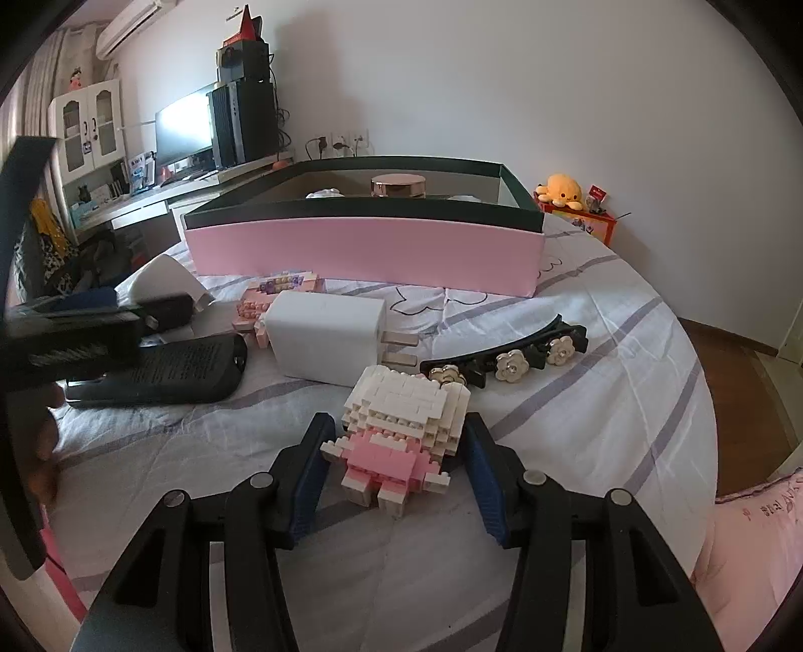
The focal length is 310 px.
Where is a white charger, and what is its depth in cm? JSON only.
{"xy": [326, 331], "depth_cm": 11.7}
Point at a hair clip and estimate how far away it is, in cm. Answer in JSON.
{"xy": [507, 361], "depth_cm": 12.8}
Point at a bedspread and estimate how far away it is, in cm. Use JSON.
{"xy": [577, 401], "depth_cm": 11.9}
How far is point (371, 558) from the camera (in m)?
0.077
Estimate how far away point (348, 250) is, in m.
0.195
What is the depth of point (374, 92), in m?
0.963
